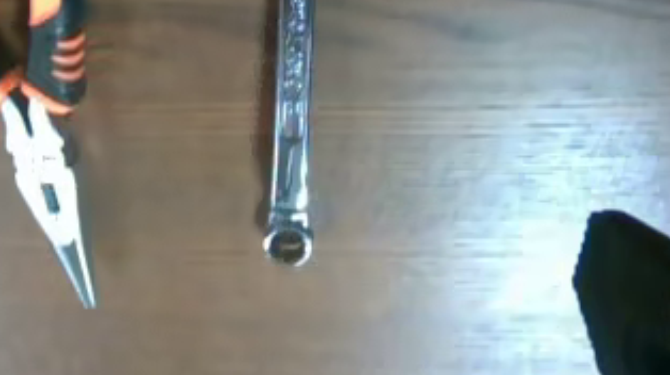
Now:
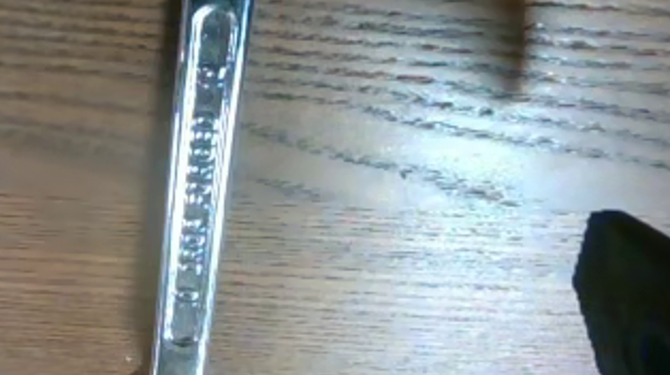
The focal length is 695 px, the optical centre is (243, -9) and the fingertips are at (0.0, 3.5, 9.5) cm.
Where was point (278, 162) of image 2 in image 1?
[343, 22]
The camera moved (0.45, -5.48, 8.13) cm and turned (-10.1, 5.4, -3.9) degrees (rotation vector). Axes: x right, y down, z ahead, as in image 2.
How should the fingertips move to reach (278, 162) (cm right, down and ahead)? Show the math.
Match in image 1: (343, 22)
Lens distortion: small
Without the rotation = (343, 22) rotated by (10.1, -5.4, 3.9) degrees = (279, -96)
Disparity in y = -96 - 162 = -258 px
Pixels from centre = -96 - (-9) = -87 px
Depth = (focal length × move down - pixels from centre × move ahead) / disparity = (695 × (-5.48) - (-87) × 8.13) / (-258) = (-3808.6 - (-707.31)) / (-258) = -3101.29 / (-258) = 12.0 cm
Right of the camera = (x - centre x) × depth / focal length = (278 - 243) × 12.0 / 695 = 0.6 cm
Down from the camera = (y - centre y) × depth / focal length = (162 - (-9)) × 12.0 / 695 = 3.0 cm
Offset = (right, down, depth) - fingertips = (0.6, 3.0, 12.0) - (0.0, 3.5, 9.5) = (0.6, -0.5, 2.5) cm
Would the fingertips close on that exact spot? no
